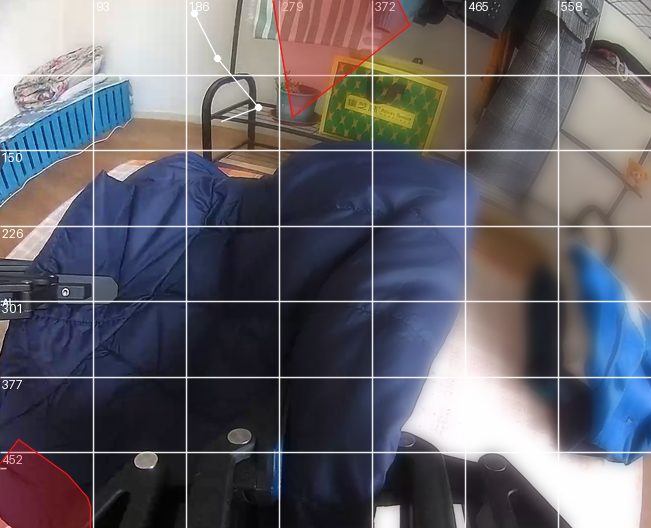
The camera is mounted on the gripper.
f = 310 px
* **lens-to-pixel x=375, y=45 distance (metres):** 0.728
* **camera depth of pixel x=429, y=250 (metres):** 0.112
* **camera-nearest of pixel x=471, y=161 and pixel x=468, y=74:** pixel x=471, y=161
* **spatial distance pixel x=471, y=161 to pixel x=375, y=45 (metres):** 0.438
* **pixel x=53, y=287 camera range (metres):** 0.126
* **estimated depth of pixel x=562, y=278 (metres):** 0.335
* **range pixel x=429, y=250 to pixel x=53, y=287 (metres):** 0.196
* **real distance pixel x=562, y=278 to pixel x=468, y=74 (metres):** 0.878
